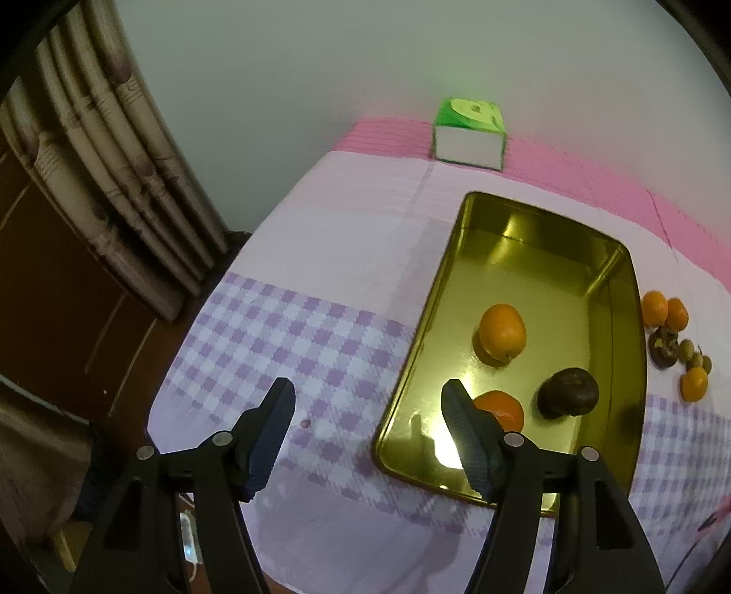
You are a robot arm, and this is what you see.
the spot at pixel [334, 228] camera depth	28.7 centimetres.
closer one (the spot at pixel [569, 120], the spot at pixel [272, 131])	The spot at pixel [569, 120].
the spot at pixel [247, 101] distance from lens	46.6 centimetres.
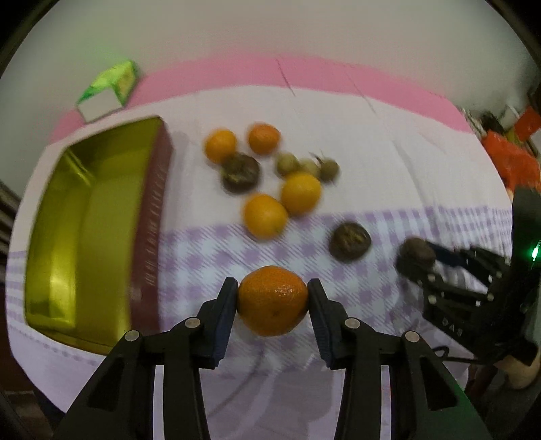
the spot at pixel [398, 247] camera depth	20.5 centimetres.
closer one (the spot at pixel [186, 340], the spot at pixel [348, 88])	The spot at pixel [186, 340].
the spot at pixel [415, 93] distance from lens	37.7 centimetres.
